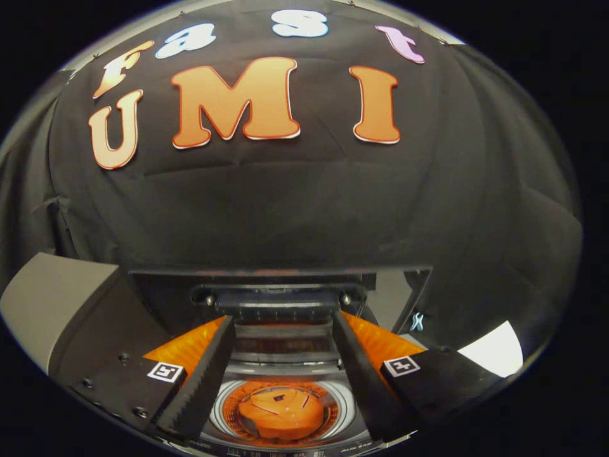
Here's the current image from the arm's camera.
Q1. Where along the depth axis is point x=429, y=158, counting from the camera?
A1. 0.595m

Q2. Locate a black cloth wall and estimate the distance from the camera (metres).
A2. x=283, y=203, 0.608m

Q3. Depth estimate for point x=151, y=155, please.
A3. 0.463m

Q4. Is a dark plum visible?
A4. no

